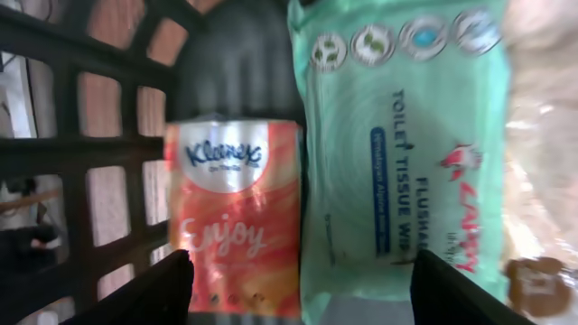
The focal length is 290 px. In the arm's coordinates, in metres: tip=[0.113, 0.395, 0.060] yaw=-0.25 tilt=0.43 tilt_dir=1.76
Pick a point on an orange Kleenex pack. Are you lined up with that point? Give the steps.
Orange Kleenex pack: pixel (240, 217)
Spot straight below the gripper: (294, 252)
Offset right in the picture ≈ -0.021 m
Offset up in the picture ≈ 0.012 m
Picture right, in the arm's axes = (cos(yaw), sin(yaw)) = (cos(-0.25), sin(-0.25)) = (0.969, -0.247)
Picture up, in the arm's axes = (-sin(yaw), cos(yaw)) = (0.247, 0.969)
Move = offset right × picture right + offset up × picture up = -0.021 × (0.969, -0.247) + 0.012 × (0.247, 0.969) = (-0.017, 0.017) m
Target = tip + move = (0.113, 0.395) + (-0.017, 0.017) = (0.096, 0.412) m
Distance to move = √((-0.017)² + 0.017²) = 0.024 m
Lined up (within 0.02 m)? 0.024 ≥ 0.02, so no
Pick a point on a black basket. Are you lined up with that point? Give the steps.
Black basket: pixel (81, 154)
Spot straight below the gripper: (294, 252)
Offset right in the picture ≈ -0.062 m
Offset up in the picture ≈ 0.035 m
Picture right, in the arm's axes = (cos(yaw), sin(yaw)) = (cos(-0.25), sin(-0.25)) = (0.969, -0.247)
Picture up, in the arm's axes = (-sin(yaw), cos(yaw)) = (0.247, 0.969)
Move = offset right × picture right + offset up × picture up = -0.062 × (0.969, -0.247) + 0.035 × (0.247, 0.969) = (-0.051, 0.049) m
Target = tip + move = (0.113, 0.395) + (-0.051, 0.049) = (0.062, 0.444) m
Distance to move = √((-0.051)² + 0.049²) = 0.071 m
Lined up (within 0.02 m)? 0.071 ≥ 0.02, so no
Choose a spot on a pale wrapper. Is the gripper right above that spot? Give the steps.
Pale wrapper: pixel (533, 280)
Spot straight below the gripper: (294, 252)
Offset right in the picture ≈ 0.086 m
Offset up in the picture ≈ -0.009 m
Picture right, in the arm's axes = (cos(yaw), sin(yaw)) = (cos(-0.25), sin(-0.25)) = (0.969, -0.247)
Picture up, in the arm's axes = (-sin(yaw), cos(yaw)) = (0.247, 0.969)
Move = offset right × picture right + offset up × picture up = 0.086 × (0.969, -0.247) + (-0.009) × (0.247, 0.969) = (0.081, -0.030) m
Target = tip + move = (0.113, 0.395) + (0.081, -0.030) = (0.194, 0.365) m
Distance to move = √(0.081² + (-0.030)²) = 0.086 m
Lined up (within 0.02 m)? 0.086 ≥ 0.02, so no
